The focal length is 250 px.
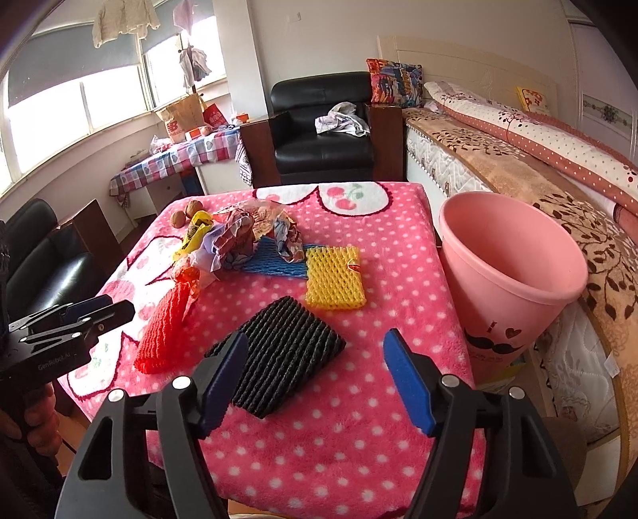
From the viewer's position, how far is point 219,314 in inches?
9.63

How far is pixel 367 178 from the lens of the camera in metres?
1.334

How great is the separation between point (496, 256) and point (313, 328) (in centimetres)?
35.4

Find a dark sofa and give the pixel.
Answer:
[43, 263]

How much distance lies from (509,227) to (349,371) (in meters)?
0.352

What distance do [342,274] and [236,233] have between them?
11.9 centimetres

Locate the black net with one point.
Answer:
(278, 355)

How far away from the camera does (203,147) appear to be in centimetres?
129.6

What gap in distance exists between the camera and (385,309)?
0.722 feet

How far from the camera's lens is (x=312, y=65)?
141.1cm

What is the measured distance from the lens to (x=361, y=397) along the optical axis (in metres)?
0.160

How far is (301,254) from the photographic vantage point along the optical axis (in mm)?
270

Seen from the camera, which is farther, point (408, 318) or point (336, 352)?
point (408, 318)

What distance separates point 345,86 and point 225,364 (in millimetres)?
1870

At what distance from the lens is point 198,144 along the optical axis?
128.0 centimetres

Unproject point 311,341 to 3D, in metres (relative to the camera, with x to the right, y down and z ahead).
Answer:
(-0.004, 0.054, 0.186)

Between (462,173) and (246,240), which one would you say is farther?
(462,173)

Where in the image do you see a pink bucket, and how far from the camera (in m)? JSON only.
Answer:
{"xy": [507, 279], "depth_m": 0.174}

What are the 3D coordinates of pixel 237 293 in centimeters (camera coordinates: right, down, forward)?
(-8.9, 2.5, 26.6)

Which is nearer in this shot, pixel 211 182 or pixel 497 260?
pixel 497 260
